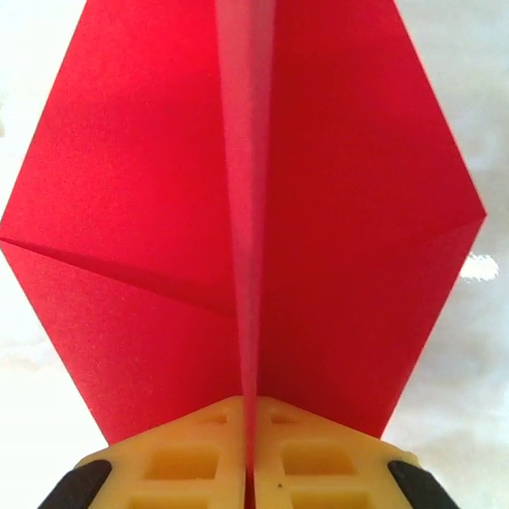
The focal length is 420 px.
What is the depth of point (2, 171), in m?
0.11
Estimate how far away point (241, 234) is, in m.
0.11
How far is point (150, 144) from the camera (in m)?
0.11
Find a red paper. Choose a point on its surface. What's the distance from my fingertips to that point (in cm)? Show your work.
Where the fingertips would meet: at (252, 416), depth ≈ 9.3 cm
Red paper: at (245, 212), depth ≈ 10.8 cm
Forward = object depth - fingertip depth = 10.8 - 9.3 = 1.5 cm
Right of the fingertips ≈ -0.2 cm
Down from the fingertips ≈ -4.7 cm
Total distance = √(forward² + right² + down²) = √(1.5² + (-0.2)² + (-4.7)²) = 4.9 cm
